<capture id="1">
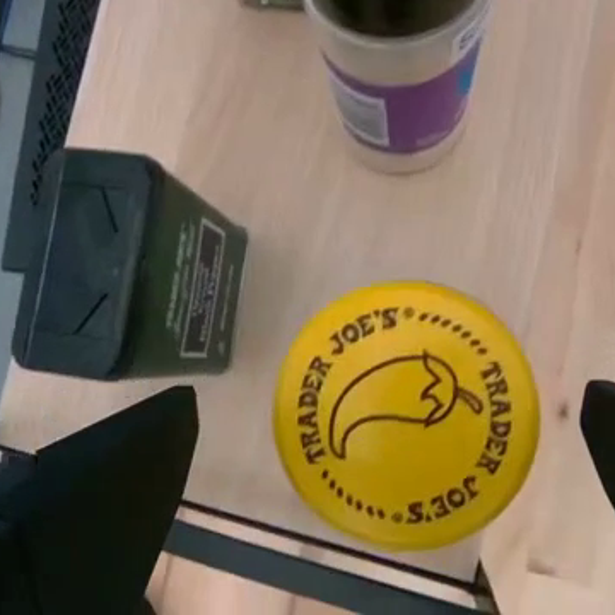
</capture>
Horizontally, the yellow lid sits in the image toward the right.
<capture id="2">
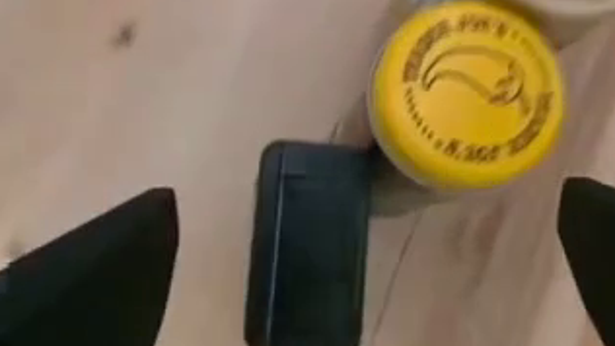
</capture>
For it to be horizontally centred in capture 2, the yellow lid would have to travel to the left.
